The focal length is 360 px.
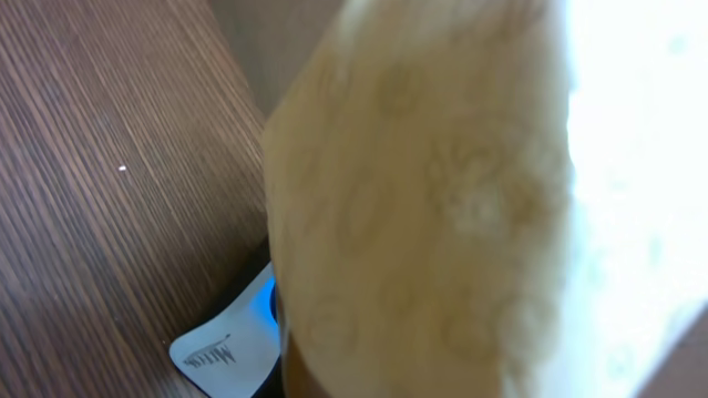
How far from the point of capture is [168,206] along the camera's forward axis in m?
0.219

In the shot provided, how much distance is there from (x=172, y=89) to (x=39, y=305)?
0.157 m

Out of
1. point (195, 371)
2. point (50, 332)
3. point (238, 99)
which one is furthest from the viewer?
point (238, 99)

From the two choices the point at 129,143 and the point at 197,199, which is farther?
the point at 197,199

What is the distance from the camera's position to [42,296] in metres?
0.159

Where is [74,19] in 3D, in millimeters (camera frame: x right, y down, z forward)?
(-172, -111, 217)

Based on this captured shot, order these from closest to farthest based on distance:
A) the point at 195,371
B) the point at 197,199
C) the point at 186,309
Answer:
1. the point at 195,371
2. the point at 186,309
3. the point at 197,199

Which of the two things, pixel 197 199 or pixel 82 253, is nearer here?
pixel 82 253

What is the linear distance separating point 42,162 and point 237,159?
11.7cm

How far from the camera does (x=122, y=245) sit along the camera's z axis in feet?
0.627

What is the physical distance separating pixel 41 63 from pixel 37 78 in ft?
0.033

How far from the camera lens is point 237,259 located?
240mm

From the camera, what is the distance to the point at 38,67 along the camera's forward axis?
19.2 cm

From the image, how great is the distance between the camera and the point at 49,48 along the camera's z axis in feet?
0.655

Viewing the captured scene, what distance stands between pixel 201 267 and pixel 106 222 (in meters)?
0.057

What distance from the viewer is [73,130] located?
7.62 inches

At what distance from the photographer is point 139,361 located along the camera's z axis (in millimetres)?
178

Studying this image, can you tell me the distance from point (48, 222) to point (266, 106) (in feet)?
0.604

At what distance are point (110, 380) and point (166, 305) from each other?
0.042m

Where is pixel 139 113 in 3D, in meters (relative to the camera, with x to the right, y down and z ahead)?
(-0.137, -0.054, 0.226)

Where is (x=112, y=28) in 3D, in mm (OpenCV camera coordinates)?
(-160, -113, 234)

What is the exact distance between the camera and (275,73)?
0.321 metres

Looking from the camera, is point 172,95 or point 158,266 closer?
point 158,266
